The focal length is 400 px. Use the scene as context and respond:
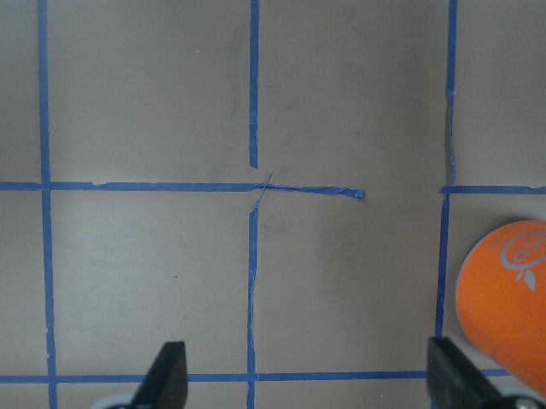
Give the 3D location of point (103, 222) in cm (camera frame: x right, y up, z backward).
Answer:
(-20.3, -2.0, -47.2)

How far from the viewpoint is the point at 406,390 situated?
0.510 meters

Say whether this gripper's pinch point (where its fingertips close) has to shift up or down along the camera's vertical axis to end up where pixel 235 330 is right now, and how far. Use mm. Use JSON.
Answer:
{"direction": "down", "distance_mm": 97}

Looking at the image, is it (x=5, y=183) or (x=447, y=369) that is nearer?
(x=447, y=369)

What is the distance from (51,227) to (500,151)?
1.810 feet

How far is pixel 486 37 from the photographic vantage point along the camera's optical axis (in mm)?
474

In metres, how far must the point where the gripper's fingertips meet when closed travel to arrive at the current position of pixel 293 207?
0.326

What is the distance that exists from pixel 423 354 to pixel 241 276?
0.255 m

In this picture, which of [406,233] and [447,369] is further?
[406,233]

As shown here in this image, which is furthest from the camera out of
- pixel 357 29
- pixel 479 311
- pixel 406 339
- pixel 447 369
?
pixel 406 339

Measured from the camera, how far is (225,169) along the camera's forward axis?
1.554 ft

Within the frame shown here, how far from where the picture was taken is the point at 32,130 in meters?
0.459

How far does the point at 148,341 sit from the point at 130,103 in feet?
0.946

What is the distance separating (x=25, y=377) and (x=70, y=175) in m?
0.258

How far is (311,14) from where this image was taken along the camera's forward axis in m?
0.462

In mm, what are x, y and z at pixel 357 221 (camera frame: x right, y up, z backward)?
(102, -20, -487)

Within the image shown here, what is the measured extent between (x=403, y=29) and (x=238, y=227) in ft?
1.008

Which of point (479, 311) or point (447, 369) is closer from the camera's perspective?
point (447, 369)

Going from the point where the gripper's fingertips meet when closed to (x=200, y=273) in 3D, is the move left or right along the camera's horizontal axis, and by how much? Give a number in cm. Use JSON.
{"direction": "left", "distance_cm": 10.3}

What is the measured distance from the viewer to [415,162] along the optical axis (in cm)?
48.4

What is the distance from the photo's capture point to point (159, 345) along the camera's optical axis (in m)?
0.489

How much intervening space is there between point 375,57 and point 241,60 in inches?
6.29

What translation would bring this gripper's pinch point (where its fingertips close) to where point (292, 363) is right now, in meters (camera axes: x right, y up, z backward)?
(0.011, -0.141, -0.339)

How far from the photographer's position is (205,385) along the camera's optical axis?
49.7cm

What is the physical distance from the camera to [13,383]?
0.485 m

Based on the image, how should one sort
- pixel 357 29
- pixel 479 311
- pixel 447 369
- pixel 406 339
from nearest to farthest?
1. pixel 447 369
2. pixel 479 311
3. pixel 357 29
4. pixel 406 339

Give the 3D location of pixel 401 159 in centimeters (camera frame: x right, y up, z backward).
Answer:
(15.5, 5.6, -48.3)
